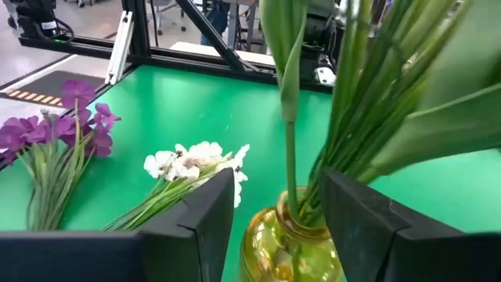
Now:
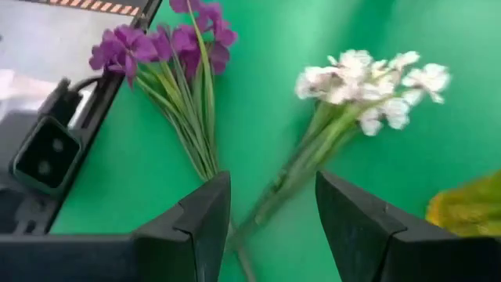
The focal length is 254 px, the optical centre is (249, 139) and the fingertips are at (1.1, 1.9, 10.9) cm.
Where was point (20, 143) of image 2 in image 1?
out of view
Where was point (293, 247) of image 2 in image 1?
out of view
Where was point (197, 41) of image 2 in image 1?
[75, 128]
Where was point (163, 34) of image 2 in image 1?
[48, 121]
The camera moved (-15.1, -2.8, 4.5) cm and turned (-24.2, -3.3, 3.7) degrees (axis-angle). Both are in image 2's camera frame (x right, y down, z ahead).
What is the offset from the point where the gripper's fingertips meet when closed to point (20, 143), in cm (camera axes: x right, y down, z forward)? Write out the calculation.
In image 1: out of view, so can't triangulate
Depth by eye ≈ 15.0 cm
Right of the camera ≈ -13.7 cm
Down from the camera ≈ 0.3 cm
From the fingertips = (right, down, depth) − fingertips = (-13.7, 0.3, 15.0) − (1.1, 1.9, 10.9) = (-14.8, -1.6, 4.1) cm
Between the fingers? no
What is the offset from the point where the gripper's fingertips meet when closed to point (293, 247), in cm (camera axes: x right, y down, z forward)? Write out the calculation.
In image 1: out of view, so can't triangulate
Depth by eye ≈ 18.1 cm
Right of the camera = (x − centre x) × depth / focal length = (293 − 249) × 18.1 / 254 = 3.1 cm
Down from the camera = (y − centre y) × depth / focal length = (247 − 139) × 18.1 / 254 = 7.7 cm
From the fingertips = (right, down, depth) − fingertips = (3.1, 7.7, 18.1) − (1.1, 1.9, 10.9) = (2.0, 5.8, 7.2) cm
Between the fingers? no
